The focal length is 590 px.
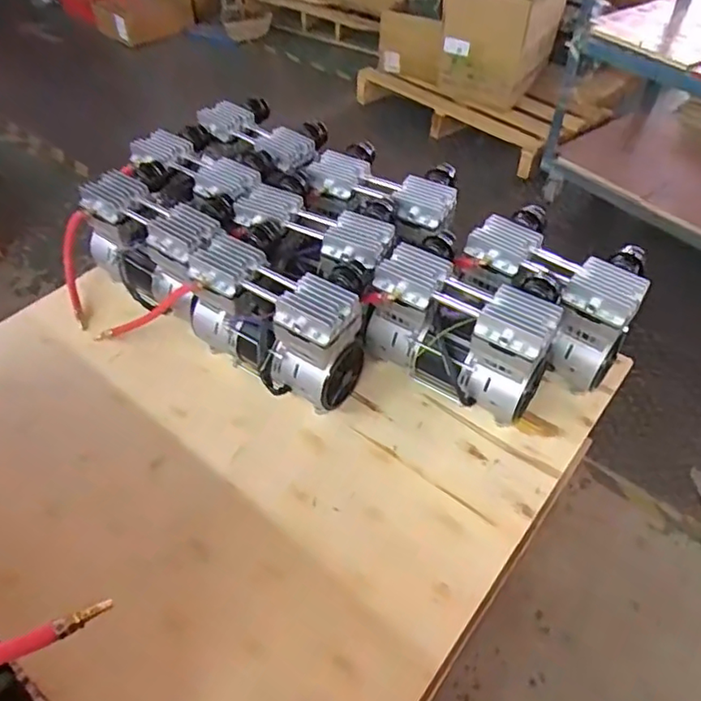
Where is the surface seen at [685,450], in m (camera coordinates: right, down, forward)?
(0.808, 0.242, 1.422)

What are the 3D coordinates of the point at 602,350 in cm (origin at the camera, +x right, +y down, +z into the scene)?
(41.4, 0.1, 96.7)

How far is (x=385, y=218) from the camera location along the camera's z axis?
1101 mm

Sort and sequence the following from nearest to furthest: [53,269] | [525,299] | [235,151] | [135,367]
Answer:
[525,299] → [135,367] → [235,151] → [53,269]

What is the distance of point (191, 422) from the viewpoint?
38.09 inches

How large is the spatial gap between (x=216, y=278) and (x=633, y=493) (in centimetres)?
104.5

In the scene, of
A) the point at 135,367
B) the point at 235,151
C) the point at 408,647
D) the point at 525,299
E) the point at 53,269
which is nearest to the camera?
the point at 408,647

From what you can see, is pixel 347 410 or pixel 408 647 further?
pixel 347 410

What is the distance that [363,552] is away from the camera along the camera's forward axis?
32.51 inches

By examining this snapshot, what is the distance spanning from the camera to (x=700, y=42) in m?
1.90

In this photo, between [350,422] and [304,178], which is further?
[304,178]

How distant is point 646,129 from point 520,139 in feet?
1.77

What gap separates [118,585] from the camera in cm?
84.1

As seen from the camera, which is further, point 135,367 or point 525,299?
point 135,367

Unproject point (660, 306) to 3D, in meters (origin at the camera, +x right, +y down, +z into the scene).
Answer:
(1.116, -0.159, 2.123)

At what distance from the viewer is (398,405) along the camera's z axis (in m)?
1.05

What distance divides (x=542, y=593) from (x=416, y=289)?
67.7 cm

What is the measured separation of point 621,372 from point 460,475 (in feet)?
1.29

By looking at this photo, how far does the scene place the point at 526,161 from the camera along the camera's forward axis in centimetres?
227.7

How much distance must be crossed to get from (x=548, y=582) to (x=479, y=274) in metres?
0.65

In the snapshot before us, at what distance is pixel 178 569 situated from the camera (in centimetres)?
84.7

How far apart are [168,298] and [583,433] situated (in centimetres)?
77.8

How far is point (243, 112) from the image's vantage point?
1369 mm
